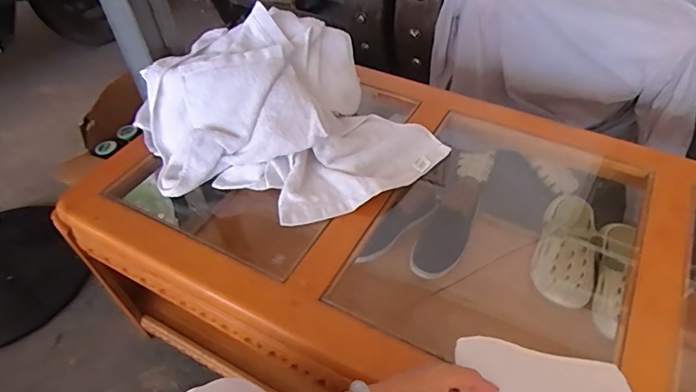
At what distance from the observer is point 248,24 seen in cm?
78.7

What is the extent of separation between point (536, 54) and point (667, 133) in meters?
0.35

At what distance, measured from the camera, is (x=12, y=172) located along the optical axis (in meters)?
1.32

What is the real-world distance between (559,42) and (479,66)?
7.33 inches

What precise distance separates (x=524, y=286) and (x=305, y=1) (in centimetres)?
143.5

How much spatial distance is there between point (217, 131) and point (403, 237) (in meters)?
0.49

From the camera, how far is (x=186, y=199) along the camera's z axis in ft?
2.36

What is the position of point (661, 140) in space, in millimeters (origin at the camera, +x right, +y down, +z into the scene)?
(730, -129, 1044)

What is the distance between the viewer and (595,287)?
86.2cm

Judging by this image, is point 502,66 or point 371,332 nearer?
point 371,332

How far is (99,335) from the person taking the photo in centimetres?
97.2

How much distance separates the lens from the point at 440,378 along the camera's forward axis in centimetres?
40.7

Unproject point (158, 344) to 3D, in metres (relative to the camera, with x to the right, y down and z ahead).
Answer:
(-0.382, 0.300, 0.941)

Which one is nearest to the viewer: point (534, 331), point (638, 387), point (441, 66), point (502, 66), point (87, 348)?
point (638, 387)

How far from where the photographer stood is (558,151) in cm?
116.7

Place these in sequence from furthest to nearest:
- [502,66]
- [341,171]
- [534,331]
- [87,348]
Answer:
1. [502,66]
2. [87,348]
3. [534,331]
4. [341,171]

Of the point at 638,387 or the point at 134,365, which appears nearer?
the point at 638,387

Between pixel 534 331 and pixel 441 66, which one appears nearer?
pixel 534 331

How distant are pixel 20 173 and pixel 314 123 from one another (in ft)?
3.47

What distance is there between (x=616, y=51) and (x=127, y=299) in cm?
113.1

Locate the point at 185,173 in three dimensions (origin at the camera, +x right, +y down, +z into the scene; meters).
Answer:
(-0.247, -0.034, 0.711)

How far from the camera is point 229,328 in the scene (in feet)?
2.04

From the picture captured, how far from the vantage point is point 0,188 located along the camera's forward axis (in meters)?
1.33
